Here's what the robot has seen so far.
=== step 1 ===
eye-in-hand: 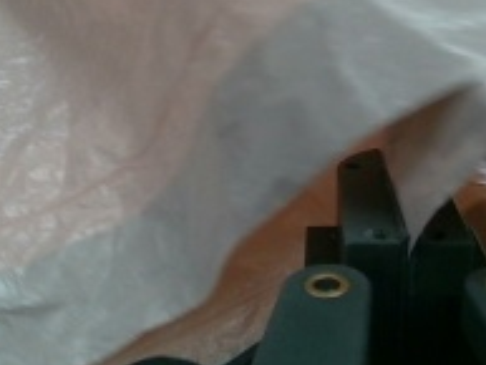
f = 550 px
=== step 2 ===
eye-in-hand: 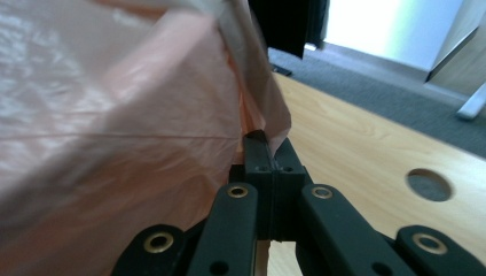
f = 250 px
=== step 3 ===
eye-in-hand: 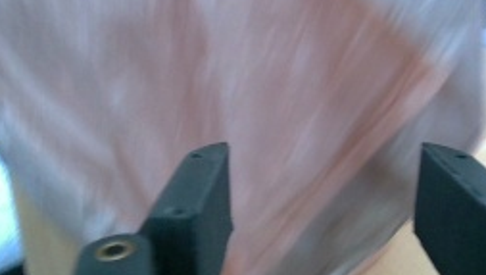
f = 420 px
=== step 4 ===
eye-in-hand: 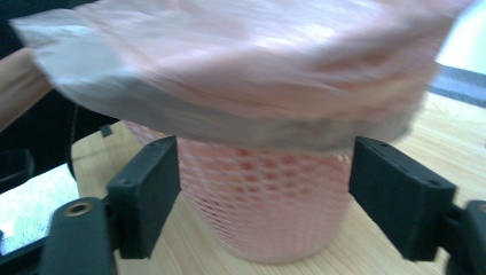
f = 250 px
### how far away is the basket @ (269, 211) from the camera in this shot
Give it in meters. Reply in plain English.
Approximately 0.198 meters.

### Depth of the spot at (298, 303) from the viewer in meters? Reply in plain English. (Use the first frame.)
Depth: 0.066 meters.

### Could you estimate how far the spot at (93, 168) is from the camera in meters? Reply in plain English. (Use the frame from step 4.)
About 0.453 meters.

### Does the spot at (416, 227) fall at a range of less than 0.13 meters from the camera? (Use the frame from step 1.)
yes

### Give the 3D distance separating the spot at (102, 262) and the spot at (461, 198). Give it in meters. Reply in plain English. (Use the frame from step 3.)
That's roughly 0.065 meters.

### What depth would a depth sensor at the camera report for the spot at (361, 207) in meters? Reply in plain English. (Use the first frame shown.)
Around 0.084 meters.

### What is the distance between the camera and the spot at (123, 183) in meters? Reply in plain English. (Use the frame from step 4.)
It's about 0.067 meters away.

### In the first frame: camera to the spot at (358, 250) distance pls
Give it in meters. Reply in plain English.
Estimated at 0.076 meters.

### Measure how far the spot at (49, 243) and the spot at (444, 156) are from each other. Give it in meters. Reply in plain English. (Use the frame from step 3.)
That's roughly 0.372 meters.

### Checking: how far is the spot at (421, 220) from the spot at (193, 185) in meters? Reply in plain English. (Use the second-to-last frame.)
Best guess: 0.054 meters.

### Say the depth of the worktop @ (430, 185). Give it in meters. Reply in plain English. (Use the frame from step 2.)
About 0.307 meters.

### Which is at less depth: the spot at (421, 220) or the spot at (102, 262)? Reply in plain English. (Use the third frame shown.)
It's the spot at (102, 262).

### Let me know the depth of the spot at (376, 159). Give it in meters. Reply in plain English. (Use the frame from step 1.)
About 0.098 meters.

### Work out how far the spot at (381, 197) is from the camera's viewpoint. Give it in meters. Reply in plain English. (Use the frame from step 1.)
0.087 meters or so.

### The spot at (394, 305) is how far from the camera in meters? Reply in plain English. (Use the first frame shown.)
Its depth is about 0.076 meters.

